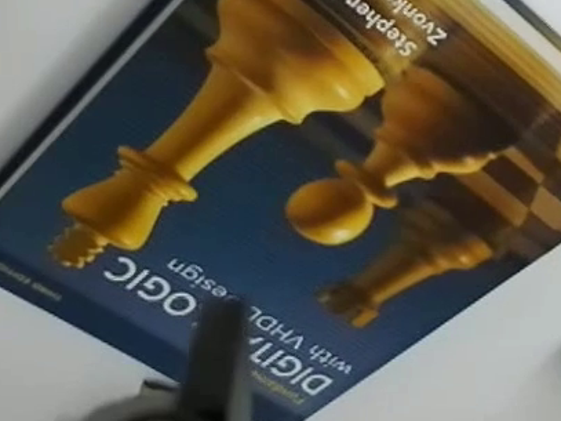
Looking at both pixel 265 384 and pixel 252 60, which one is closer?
pixel 252 60

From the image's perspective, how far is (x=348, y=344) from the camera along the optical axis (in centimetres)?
46.9

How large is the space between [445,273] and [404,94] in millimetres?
97

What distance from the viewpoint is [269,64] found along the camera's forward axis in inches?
14.69

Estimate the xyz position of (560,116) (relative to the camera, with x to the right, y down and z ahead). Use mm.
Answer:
(108, -36, 385)

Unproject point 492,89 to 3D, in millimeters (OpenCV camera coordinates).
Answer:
(80, -46, 377)

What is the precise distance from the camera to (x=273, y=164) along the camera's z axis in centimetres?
40.3

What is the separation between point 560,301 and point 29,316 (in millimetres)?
273

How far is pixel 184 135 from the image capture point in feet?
1.296

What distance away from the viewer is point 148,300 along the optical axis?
17.89 inches

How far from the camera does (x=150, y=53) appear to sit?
37.3 cm

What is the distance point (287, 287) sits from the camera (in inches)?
17.56

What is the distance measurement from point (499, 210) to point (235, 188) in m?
0.110

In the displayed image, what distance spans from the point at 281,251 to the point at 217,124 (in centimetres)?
7.0

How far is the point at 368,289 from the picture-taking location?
44.5 centimetres

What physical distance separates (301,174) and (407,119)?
49 millimetres

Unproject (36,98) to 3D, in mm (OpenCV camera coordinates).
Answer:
(-103, -47, 435)

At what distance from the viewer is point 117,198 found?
0.417 meters

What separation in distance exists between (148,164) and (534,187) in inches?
6.13
